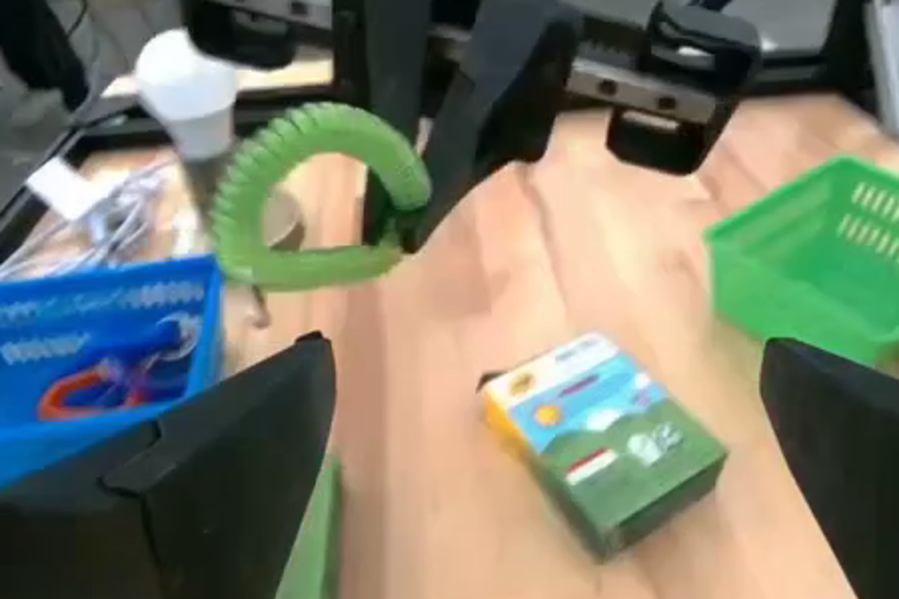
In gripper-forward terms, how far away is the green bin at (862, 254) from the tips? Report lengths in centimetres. 31.1 centimetres.
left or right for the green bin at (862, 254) Right.
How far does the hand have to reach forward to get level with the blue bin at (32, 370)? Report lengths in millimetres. 230 millimetres.
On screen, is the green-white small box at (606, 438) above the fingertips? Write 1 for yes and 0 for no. 0.
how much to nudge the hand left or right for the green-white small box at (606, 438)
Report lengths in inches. Right by 1.6 inches.
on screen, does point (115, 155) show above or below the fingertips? Above.
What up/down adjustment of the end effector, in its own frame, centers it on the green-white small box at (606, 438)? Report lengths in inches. Down by 4.9 inches.
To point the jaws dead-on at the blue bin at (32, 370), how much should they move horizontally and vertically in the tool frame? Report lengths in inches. Left by 11.0 inches; down by 5.2 inches.
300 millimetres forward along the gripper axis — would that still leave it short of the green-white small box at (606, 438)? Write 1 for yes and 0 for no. 0
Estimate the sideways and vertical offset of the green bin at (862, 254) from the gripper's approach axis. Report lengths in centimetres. Right by 23.4 centimetres; down by 8.9 centimetres.
